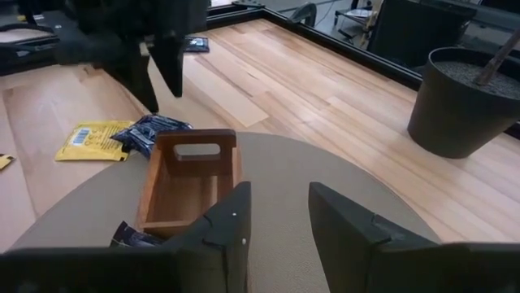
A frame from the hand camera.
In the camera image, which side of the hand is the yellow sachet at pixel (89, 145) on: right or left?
Left
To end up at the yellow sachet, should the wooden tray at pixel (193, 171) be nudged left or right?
Left
